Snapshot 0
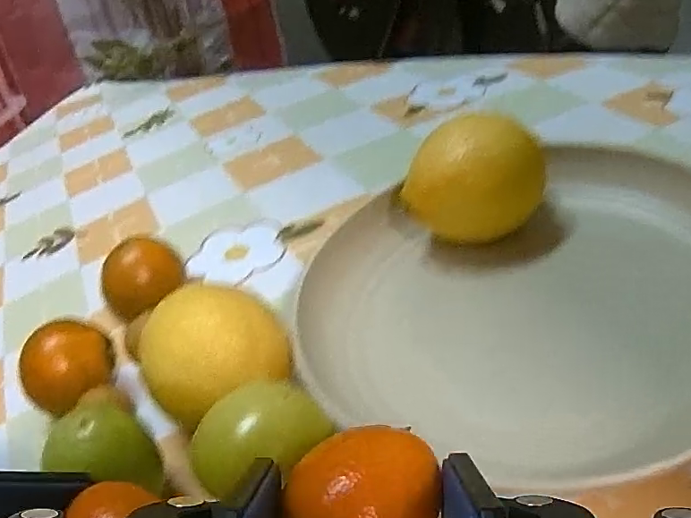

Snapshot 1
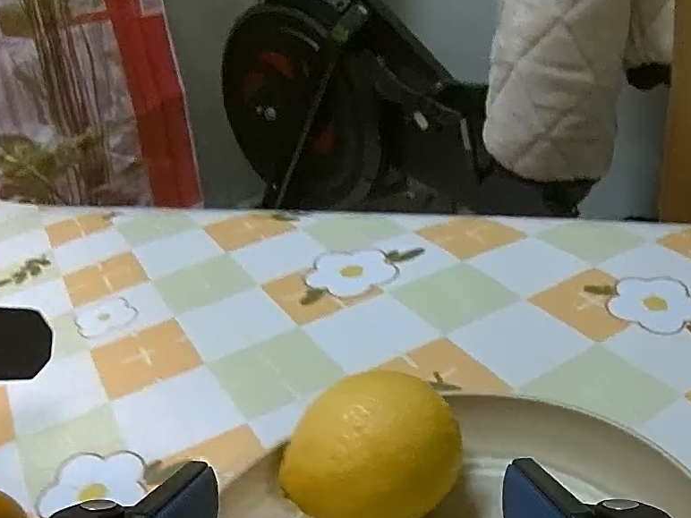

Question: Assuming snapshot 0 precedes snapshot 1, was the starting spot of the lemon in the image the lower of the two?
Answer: No

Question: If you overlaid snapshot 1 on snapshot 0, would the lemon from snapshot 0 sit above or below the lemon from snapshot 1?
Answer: Above

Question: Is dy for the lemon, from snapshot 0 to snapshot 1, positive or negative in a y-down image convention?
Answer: Positive

